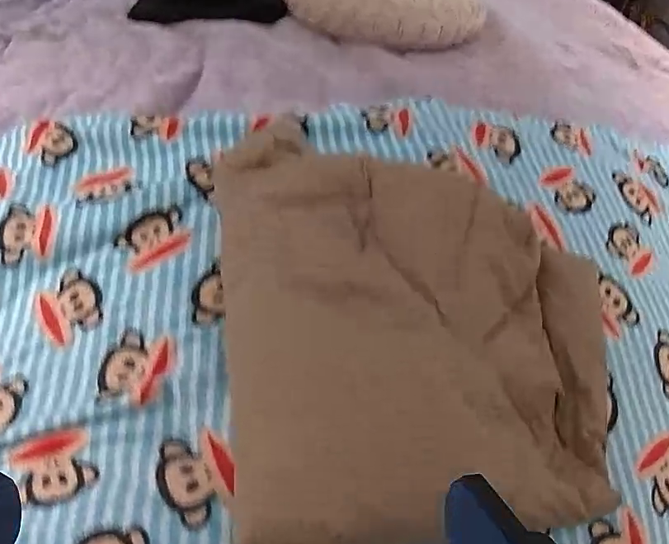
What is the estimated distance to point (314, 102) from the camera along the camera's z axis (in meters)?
0.684

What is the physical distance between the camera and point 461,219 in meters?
0.378

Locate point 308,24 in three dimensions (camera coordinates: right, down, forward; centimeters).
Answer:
(-2.8, -43.8, 83.2)

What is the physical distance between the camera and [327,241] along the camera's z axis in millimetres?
384

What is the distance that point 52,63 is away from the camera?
750 millimetres

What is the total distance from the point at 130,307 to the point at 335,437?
26.0cm

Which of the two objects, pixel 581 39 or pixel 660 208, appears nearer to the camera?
pixel 660 208

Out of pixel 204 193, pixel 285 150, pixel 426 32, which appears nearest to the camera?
pixel 285 150

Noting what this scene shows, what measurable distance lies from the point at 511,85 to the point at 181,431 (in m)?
0.721

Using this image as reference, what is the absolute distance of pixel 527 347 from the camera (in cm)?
35.3

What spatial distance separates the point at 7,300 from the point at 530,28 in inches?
41.52

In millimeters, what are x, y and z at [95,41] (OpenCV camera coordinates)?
(-407, -433, 788)

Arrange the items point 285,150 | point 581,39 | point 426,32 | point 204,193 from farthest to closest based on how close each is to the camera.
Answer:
1. point 581,39
2. point 426,32
3. point 204,193
4. point 285,150

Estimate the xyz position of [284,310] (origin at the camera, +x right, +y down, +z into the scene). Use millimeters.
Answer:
(-35, 27, 353)

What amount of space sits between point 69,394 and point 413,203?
13.06 inches

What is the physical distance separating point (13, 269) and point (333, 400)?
371 mm

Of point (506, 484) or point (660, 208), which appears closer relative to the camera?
point (506, 484)

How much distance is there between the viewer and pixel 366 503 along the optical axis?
27.6 cm

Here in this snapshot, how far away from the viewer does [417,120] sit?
0.653m

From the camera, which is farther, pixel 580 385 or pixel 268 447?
pixel 580 385

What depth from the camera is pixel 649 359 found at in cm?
48.2

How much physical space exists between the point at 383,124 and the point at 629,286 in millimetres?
363

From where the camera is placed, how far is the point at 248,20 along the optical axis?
84.7 centimetres
